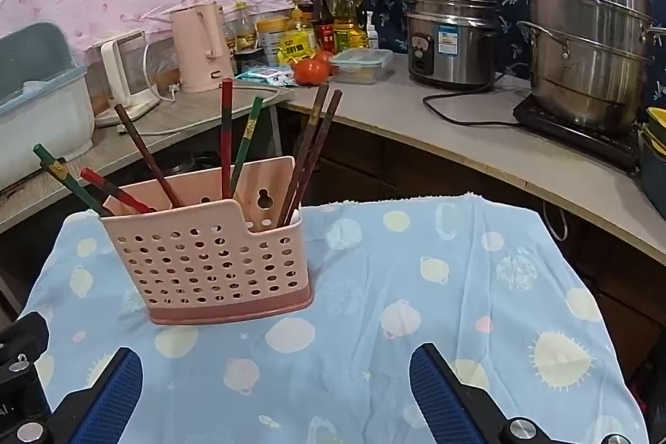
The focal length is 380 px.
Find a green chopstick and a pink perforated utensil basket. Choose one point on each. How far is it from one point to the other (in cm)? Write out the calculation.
Green chopstick: at (47, 161), depth: about 25.9 cm
Pink perforated utensil basket: at (211, 261), depth: about 35.0 cm
Gap across the image: about 14.7 cm
Depth gap = 35.0 - 25.9 = 9.1 cm
Total distance = sqrt(gap across the image^2 + depth gap^2) = sqrt(14.7^2 + 9.1^2) = 17.3 cm
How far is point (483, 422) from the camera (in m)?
0.07
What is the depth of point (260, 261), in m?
0.35
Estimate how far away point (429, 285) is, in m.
0.39
